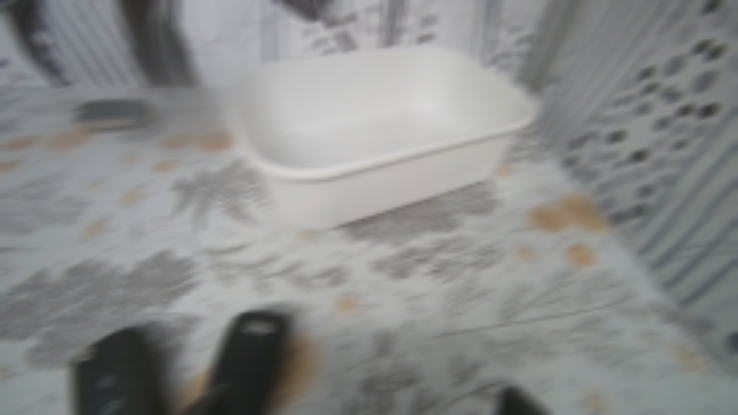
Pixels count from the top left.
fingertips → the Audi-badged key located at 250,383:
7.3 centimeters.
